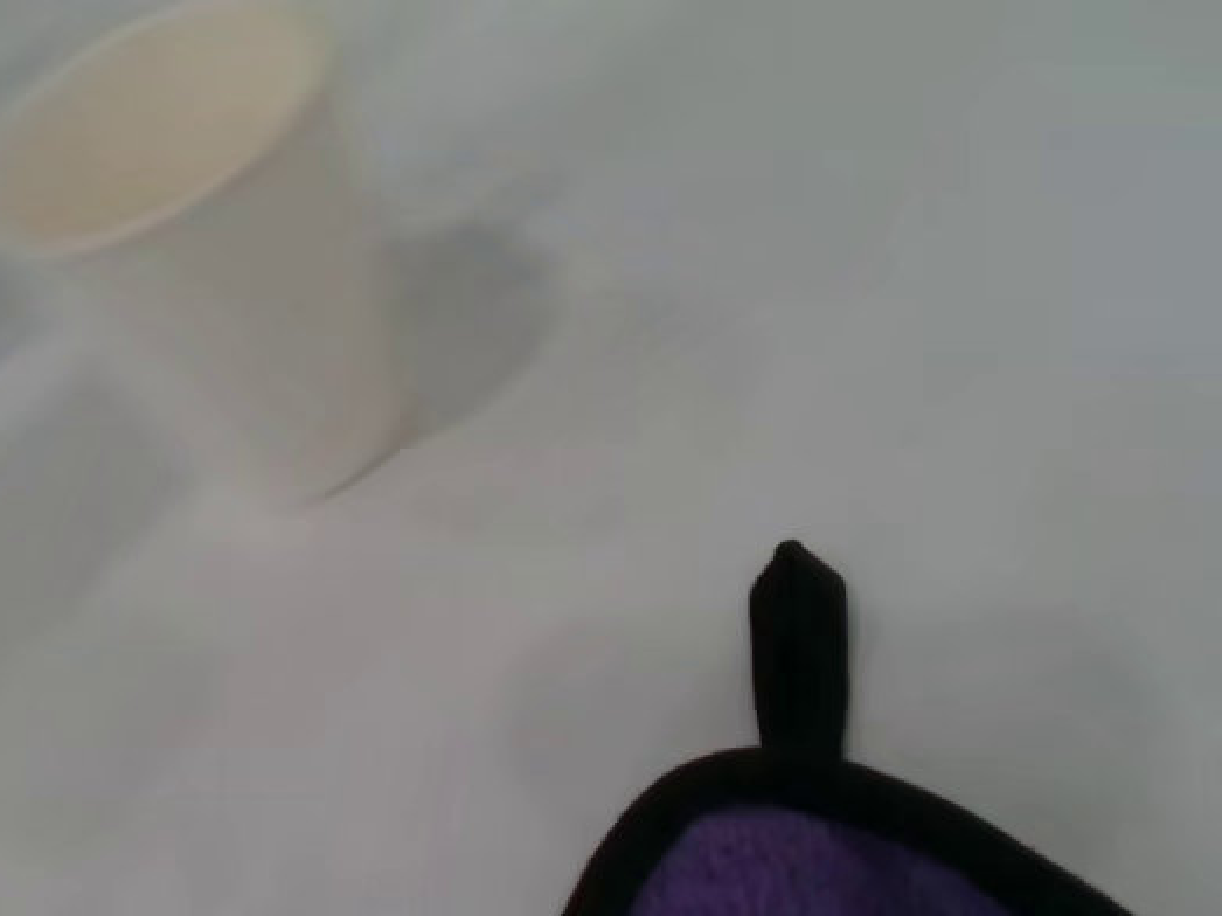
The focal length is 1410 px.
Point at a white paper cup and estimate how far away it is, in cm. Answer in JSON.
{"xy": [171, 176], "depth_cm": 29.6}
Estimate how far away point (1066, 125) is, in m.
0.30
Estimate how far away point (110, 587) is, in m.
0.31
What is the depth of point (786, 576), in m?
0.25
